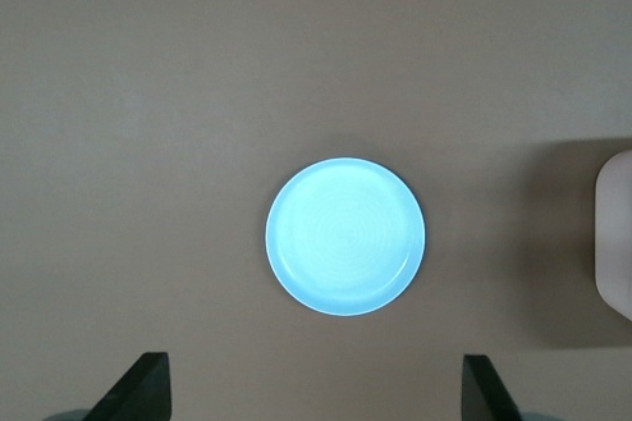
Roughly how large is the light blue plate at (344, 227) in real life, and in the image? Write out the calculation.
Real span ≈ 18.5 cm
Edges: (266, 236), (424, 236)
Span in pixels = 424 - 266 = 158 px
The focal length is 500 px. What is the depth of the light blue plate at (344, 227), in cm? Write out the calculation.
Depth = focal length * real span / span in pixels = 500 * 18.5 / 158 = 58.5 cm
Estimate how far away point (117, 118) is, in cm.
58.1
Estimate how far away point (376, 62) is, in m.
0.583
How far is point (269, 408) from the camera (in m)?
0.611
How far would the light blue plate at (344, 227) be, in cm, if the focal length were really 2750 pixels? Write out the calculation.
Depth = focal length * real span / span in pixels = 2750 * 18.5 / 158 = 322.0 cm
